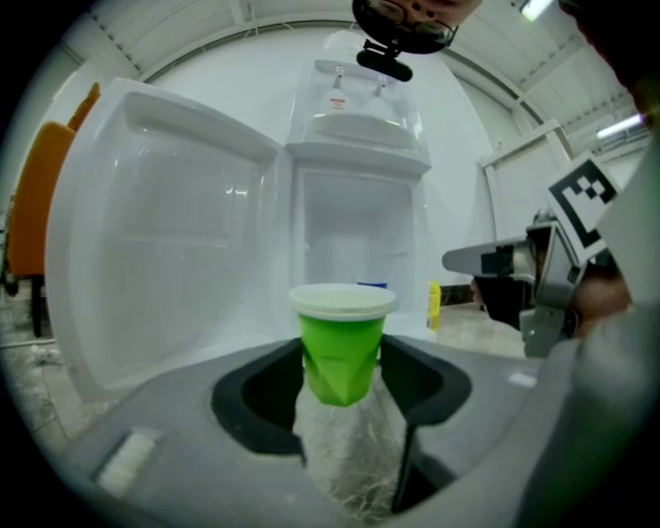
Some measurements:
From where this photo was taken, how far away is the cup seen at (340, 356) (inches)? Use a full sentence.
The estimated depth of the cup seen at (340, 356) from the camera is 3.7 inches.
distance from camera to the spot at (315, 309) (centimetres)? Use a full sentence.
The depth of the spot at (315, 309) is 9.0 centimetres.
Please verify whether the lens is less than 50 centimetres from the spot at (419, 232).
Yep.
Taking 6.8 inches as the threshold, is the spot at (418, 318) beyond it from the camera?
Yep.
